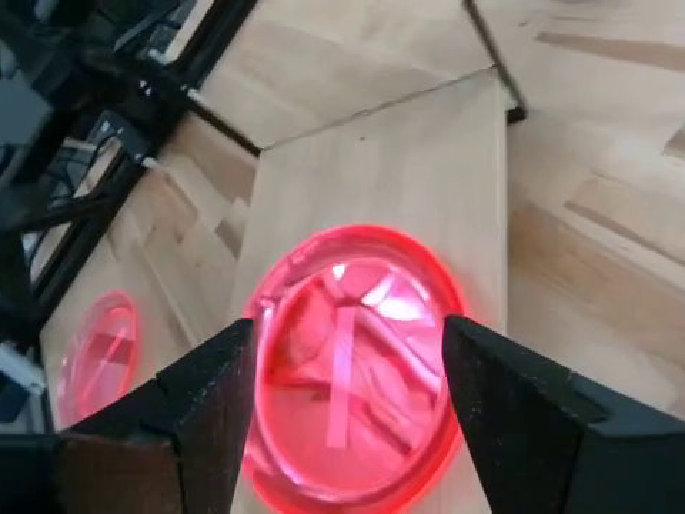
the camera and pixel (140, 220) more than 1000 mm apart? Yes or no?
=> No.
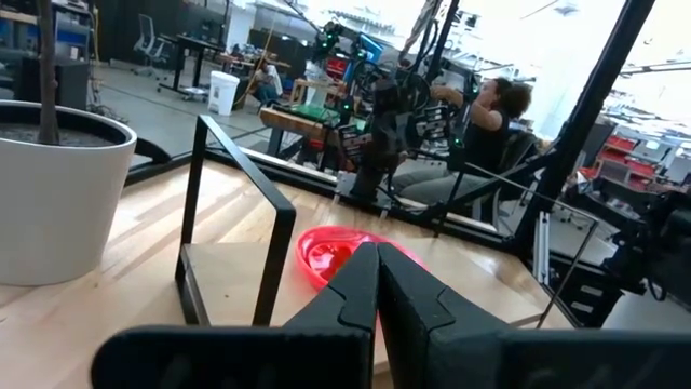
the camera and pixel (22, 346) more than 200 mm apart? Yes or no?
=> Yes.
